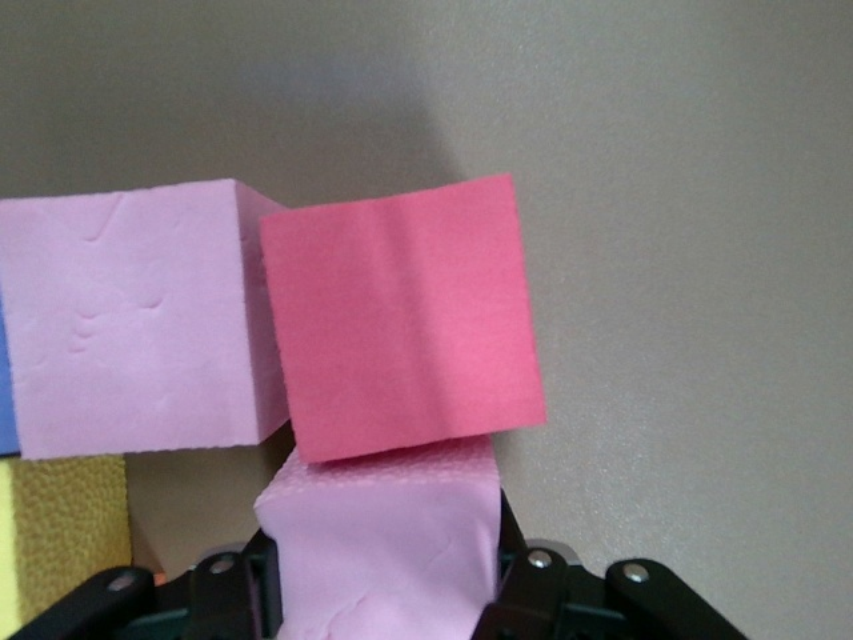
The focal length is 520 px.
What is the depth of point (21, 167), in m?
0.180
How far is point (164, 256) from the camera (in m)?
0.114
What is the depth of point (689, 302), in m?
0.173
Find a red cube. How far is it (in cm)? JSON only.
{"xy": [400, 314], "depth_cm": 11.4}
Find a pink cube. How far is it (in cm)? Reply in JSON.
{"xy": [379, 542], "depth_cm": 11.9}
